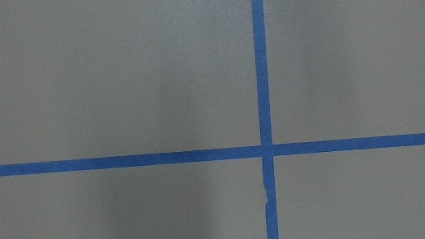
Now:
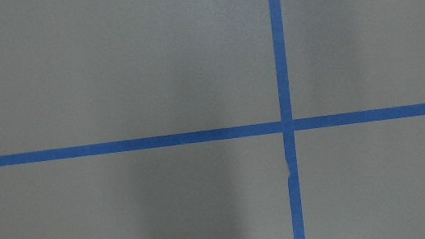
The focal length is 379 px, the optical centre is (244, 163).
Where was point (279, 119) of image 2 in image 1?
[258, 143]
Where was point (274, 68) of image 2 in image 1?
[255, 91]
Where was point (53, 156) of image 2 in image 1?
[16, 171]
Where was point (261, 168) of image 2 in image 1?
[238, 193]
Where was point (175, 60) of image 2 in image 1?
[153, 77]
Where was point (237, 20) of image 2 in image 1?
[220, 39]
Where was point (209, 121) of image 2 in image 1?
[186, 141]
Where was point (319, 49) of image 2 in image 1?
[302, 74]
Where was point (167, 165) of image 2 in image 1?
[140, 186]
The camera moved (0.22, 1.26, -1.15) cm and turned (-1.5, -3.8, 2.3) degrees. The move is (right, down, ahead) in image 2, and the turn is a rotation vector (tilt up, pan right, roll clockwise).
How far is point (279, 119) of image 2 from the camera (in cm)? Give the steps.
Match in image 1: (258, 143)
Lens distortion: small
Corrected for the turn = (258, 143) rotated by (1.5, 3.8, -2.3) degrees = (282, 132)
Disparity in y = 132 - 119 = 13 px
Pixels from centre = 132 - 163 = -31 px
Depth = (focal length * move down - pixels from centre * move ahead) / disparity = (379 * 1.26 - (-31) * (-1.15)) / 13 = (477.54 - 35.65) / 13 = 441.89 / 13 = 34.0 cm
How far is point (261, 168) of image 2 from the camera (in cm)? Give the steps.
Match in image 1: (238, 193)
Lens distortion: small
Corrected for the turn = (238, 193) rotated by (1.5, 3.8, -2.3) degrees = (264, 183)
Disparity in y = 183 - 168 = 15 px
Pixels from centre = 183 - 163 = 20 px
Depth = (focal length * move down - pixels from centre * move ahead) / disparity = (379 * 1.26 - 20 * (-1.15)) / 15 = (477.54 - (-23)) / 15 = 500.54 / 15 = 33.4 cm
